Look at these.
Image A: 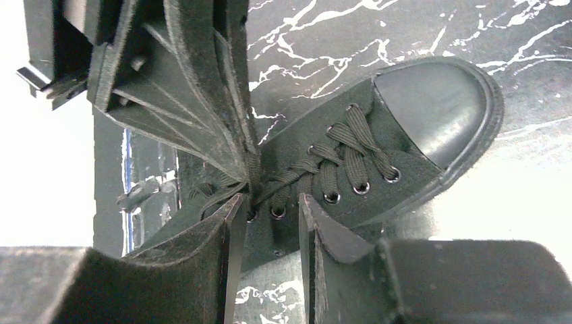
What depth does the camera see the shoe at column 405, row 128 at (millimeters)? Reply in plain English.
Estimated at 156 mm.

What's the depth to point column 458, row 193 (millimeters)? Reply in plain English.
Depth: 177 mm.

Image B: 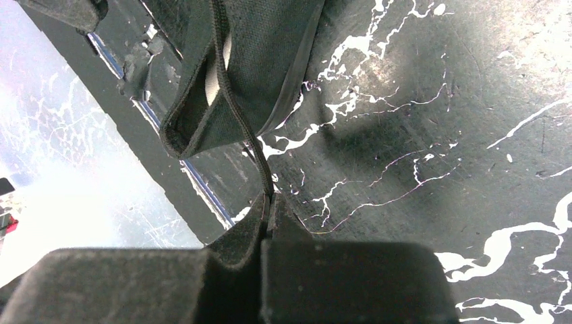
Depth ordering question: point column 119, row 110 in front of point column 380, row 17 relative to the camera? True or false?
false

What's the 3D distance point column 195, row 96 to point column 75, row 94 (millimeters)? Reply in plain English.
About 238 mm, straight-line.

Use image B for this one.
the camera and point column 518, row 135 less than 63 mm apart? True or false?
false

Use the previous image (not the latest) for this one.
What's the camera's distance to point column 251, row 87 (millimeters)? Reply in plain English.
Approximately 258 mm.

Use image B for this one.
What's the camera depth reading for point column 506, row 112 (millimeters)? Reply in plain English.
It's roughly 138 mm from the lens.

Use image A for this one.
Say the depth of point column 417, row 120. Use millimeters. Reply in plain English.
The depth is 155 mm.

